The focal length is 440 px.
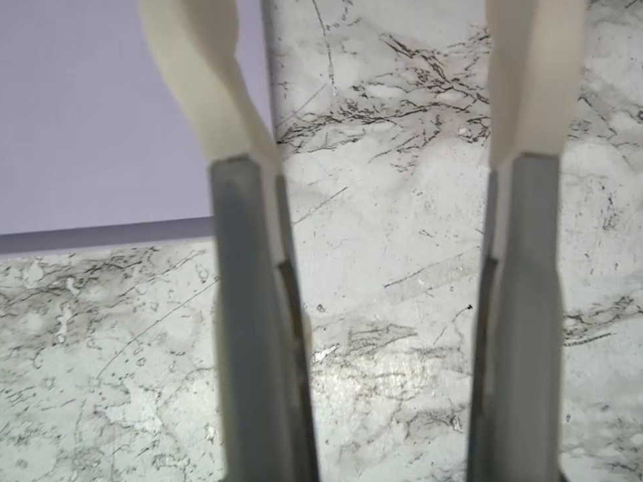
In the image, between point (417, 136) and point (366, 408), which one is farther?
point (366, 408)

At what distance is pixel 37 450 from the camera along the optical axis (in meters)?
0.318

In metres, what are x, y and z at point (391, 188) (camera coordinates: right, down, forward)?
(0.040, -0.028, 0.242)

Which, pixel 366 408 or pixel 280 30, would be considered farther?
pixel 366 408

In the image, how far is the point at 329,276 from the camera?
260mm

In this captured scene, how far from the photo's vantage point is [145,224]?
26.9 centimetres

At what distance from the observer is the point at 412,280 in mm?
252

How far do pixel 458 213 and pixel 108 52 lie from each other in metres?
0.208

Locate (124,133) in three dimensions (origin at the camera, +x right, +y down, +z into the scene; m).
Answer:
(-0.106, -0.058, 0.259)

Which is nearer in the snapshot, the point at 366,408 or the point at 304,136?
the point at 304,136

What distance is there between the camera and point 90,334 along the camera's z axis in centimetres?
29.5

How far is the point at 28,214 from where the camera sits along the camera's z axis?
28.1cm

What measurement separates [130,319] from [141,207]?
0.063 metres

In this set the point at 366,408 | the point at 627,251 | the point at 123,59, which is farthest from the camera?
the point at 366,408

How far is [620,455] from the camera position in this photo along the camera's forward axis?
9.90 inches

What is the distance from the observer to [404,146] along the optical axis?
236mm

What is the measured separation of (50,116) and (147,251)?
0.086 metres

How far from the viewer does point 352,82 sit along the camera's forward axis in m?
0.233

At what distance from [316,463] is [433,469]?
8.99 inches

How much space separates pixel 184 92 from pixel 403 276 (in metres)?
0.195

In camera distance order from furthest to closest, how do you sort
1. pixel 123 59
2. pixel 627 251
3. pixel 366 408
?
pixel 366 408, pixel 123 59, pixel 627 251

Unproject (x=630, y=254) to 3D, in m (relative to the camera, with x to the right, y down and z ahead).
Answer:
(0.171, 0.008, 0.225)

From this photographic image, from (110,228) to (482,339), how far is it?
0.813ft
